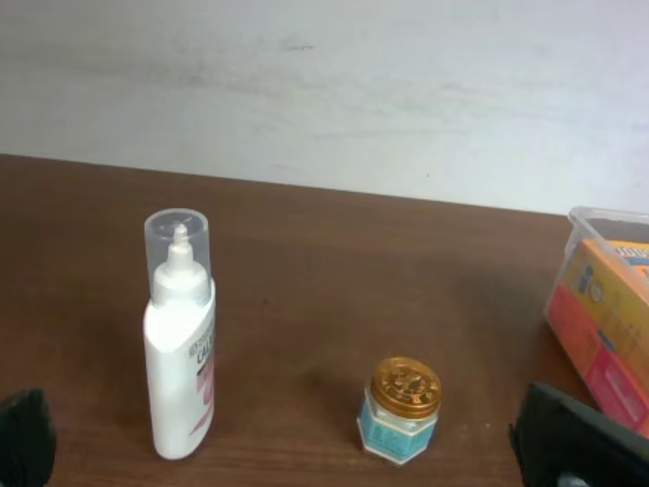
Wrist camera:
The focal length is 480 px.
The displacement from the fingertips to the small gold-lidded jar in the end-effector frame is 6.0 cm to the right, 13.2 cm down and 12.3 cm forward.
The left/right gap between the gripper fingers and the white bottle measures 5.1 cm to the left.
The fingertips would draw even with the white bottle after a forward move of 11.8 cm.
